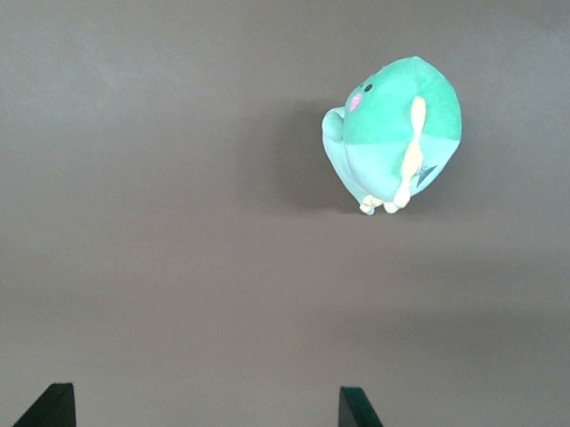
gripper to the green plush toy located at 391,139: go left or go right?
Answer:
right
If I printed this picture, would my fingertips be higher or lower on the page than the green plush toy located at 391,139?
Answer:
lower
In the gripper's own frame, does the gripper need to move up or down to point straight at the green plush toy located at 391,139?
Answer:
up
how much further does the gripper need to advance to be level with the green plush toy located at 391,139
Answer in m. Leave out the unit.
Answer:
0.233
